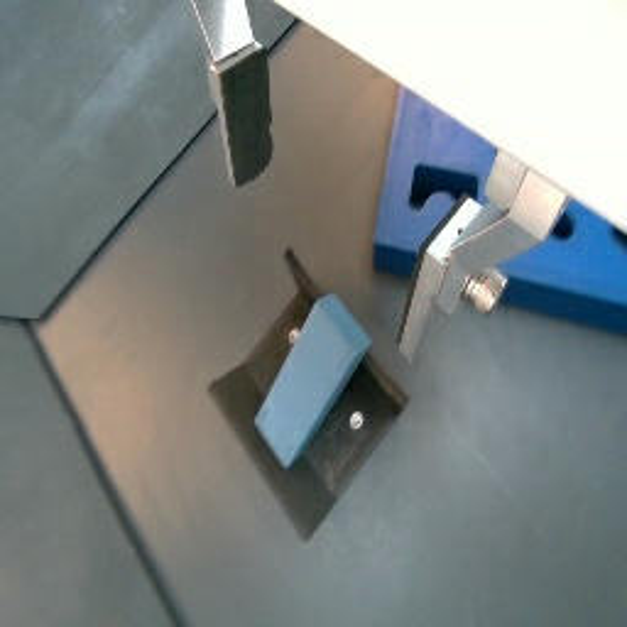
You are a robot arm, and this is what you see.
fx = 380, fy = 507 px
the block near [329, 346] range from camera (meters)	0.262
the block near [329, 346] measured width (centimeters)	4.5
